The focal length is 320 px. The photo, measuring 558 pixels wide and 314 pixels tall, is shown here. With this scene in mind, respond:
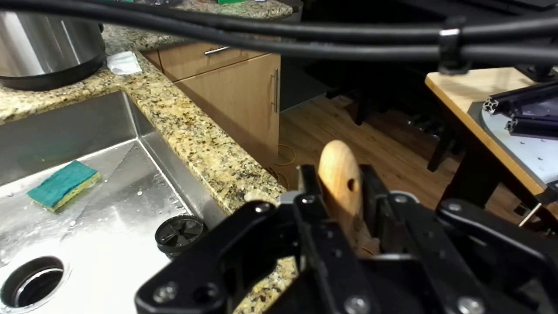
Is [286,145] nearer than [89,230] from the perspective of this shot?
No

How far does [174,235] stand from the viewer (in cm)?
56.6

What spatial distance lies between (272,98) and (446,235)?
51.21 inches

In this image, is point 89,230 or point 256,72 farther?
point 256,72

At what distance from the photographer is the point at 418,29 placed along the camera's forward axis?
10.0 cm

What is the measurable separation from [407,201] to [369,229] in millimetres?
26

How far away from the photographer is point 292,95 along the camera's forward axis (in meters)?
2.318

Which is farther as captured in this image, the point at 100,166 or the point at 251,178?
the point at 100,166

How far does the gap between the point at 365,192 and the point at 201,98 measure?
105.8 centimetres

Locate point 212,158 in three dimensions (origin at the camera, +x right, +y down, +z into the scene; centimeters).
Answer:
(-11.1, 0.2, 52.1)

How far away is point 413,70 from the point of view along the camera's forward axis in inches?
67.33

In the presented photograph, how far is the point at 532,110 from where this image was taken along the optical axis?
1.928 feet

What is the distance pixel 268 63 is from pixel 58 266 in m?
0.936

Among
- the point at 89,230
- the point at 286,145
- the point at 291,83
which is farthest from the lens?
the point at 291,83

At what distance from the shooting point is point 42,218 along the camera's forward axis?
617mm

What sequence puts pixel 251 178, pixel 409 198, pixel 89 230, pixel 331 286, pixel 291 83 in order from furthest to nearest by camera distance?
pixel 291 83, pixel 89 230, pixel 251 178, pixel 409 198, pixel 331 286

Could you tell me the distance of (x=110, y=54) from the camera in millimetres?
789

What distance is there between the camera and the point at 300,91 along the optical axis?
7.709 ft

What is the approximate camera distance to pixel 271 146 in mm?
1555

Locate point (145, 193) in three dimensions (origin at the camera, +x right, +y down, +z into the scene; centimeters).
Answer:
(-28.3, 7.6, 66.8)

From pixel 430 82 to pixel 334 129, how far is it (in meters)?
1.306

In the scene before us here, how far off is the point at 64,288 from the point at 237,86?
857 mm

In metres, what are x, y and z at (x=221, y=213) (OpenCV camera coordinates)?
(-0.088, 0.082, 0.475)
